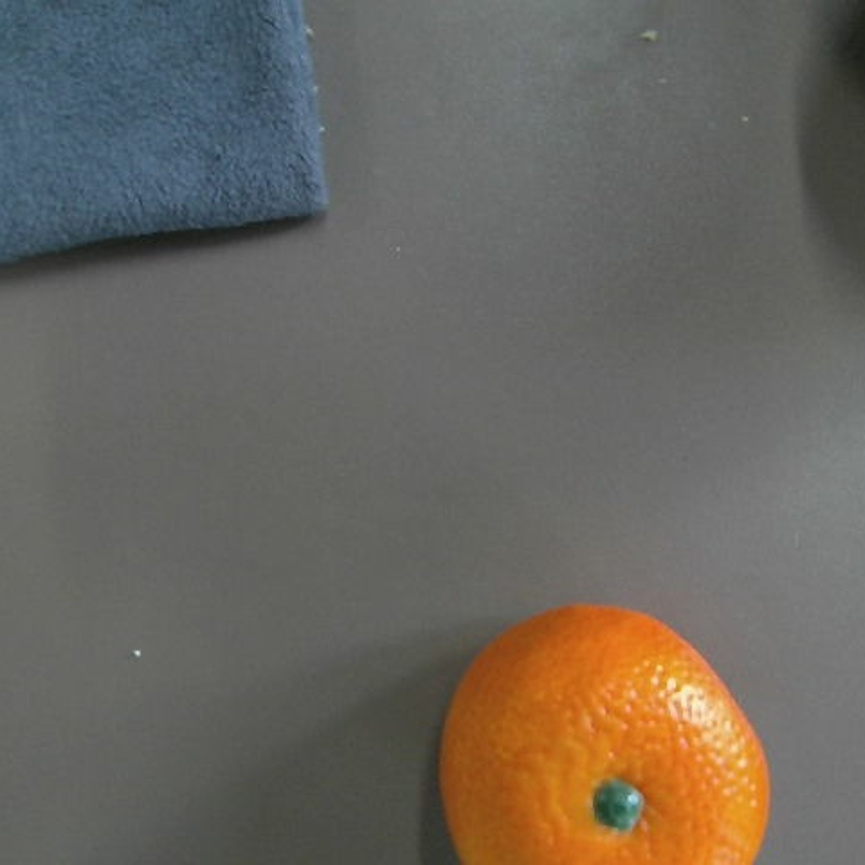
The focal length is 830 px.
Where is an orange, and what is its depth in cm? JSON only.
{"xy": [600, 748], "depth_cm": 16.6}
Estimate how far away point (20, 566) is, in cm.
22.7
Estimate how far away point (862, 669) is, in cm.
22.1
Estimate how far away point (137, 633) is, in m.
0.225
